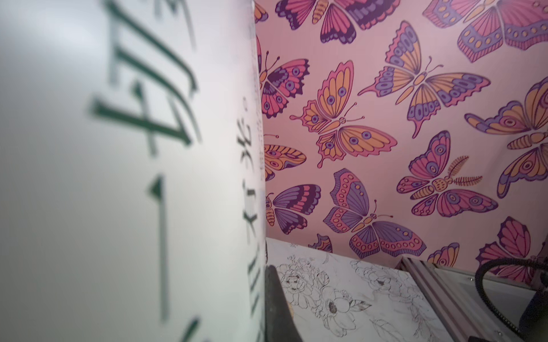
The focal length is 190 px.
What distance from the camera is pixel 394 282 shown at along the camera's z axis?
1.430ft

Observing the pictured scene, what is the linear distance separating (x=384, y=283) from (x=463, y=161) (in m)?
0.328

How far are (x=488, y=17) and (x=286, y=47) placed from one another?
1.374 ft

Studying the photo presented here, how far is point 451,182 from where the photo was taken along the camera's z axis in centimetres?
46.5

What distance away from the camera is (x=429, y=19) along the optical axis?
0.421 m

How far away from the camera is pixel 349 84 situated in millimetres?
481

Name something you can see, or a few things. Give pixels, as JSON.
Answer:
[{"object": "written postcard", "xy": [118, 177]}]

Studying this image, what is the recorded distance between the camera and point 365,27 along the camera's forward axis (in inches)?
17.80

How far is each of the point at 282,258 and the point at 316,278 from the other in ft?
0.301

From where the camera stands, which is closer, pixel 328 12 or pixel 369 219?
pixel 328 12

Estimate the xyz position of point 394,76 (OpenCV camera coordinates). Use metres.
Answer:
(0.306, -0.203, 0.455)

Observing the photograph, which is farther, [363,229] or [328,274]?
[363,229]

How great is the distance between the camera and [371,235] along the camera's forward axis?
53.5cm

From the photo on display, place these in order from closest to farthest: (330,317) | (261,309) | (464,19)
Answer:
1. (261,309)
2. (330,317)
3. (464,19)

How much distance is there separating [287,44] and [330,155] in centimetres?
29.8

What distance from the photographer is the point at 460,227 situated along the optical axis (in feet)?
1.566

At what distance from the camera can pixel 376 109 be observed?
477 mm

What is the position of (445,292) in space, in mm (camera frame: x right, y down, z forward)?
(391, 254, 417)
